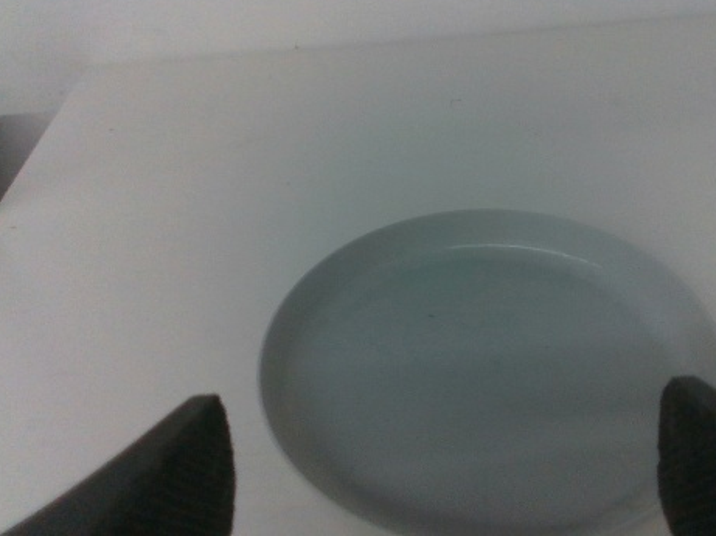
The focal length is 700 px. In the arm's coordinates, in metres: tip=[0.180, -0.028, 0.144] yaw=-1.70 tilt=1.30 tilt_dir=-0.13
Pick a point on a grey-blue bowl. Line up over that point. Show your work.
Grey-blue bowl: at (474, 364)
Where the gripper would land: below the image
Gap right in the image ≈ 0.017 m
Gap up in the image ≈ 0.141 m
Image right, in the arm's axes = (cos(yaw), sin(yaw)) = (cos(-1.70), sin(-1.70)) = (-0.129, -0.992)
Image up, in the arm's axes = (-sin(yaw), cos(yaw)) = (0.992, -0.129)
Move = gap right × image right + gap up × image up = 0.017 × (-0.129, -0.992) + 0.141 × (0.992, -0.129) = (0.138, -0.035) m
Target = tip + move = (0.180, -0.028) + (0.138, -0.035) = (0.318, -0.063) m
Length of the move = √(0.138² + (-0.035)²) = 0.142 m
Already lined up (within 0.02 m)? 0.142 ≥ 0.02, so no
